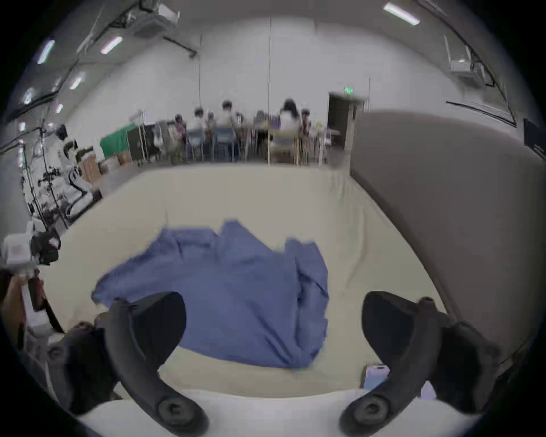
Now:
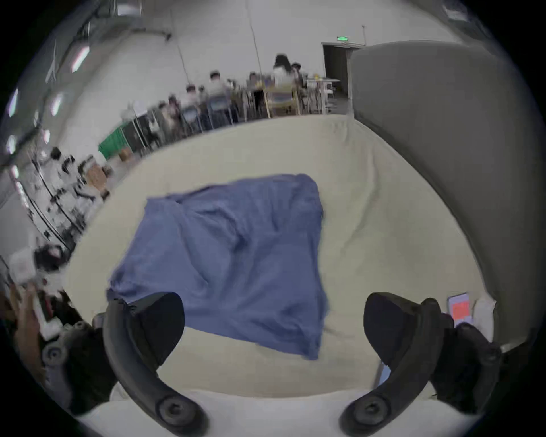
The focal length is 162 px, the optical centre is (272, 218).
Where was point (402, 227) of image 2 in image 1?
[384, 286]
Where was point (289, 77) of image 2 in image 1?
[294, 124]
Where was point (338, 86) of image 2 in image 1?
[337, 138]
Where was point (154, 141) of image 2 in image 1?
[154, 155]
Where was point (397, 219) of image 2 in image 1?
[380, 279]
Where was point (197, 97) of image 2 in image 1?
[204, 123]
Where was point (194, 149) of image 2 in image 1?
[194, 177]
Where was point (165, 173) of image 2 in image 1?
[163, 195]
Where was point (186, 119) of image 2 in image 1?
[190, 143]
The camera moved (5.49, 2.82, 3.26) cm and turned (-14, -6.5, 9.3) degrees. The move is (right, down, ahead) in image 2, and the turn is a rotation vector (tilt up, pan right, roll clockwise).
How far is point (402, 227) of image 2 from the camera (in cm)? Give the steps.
In image 1: (384, 286)
Lens distortion: too large to triangulate
Depth ≈ 33.8 cm
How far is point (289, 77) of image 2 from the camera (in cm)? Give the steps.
In image 1: (294, 124)
Lens distortion: too large to triangulate
Depth ≈ 189.9 cm
